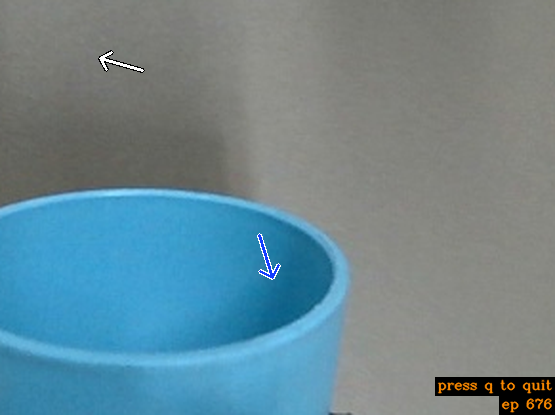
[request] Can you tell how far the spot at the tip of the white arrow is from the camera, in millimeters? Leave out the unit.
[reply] 179
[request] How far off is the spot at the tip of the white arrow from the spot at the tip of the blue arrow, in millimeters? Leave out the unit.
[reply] 69
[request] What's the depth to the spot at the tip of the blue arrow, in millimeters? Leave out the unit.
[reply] 168
